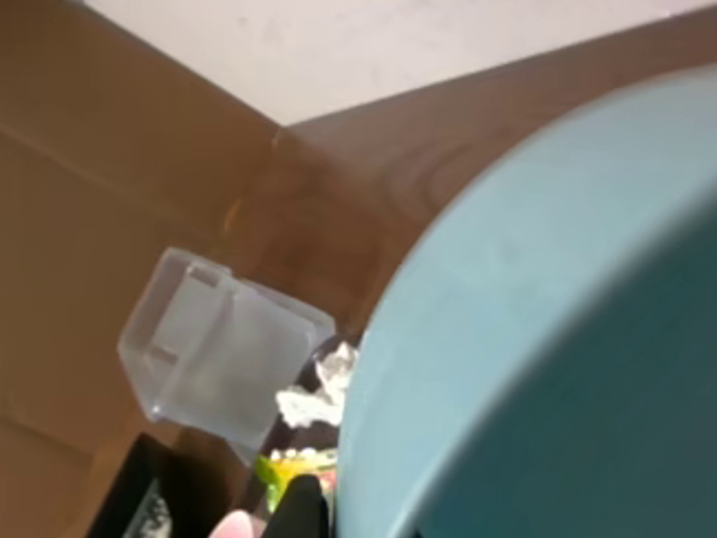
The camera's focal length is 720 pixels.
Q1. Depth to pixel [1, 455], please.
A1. 106.9 cm

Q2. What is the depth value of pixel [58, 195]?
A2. 105.7 cm

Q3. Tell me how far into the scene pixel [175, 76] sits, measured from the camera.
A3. 109.9 cm

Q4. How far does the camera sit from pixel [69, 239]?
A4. 106.9 cm

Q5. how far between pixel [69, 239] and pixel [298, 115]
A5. 39.6 cm

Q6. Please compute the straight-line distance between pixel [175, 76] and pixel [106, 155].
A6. 16.2 cm

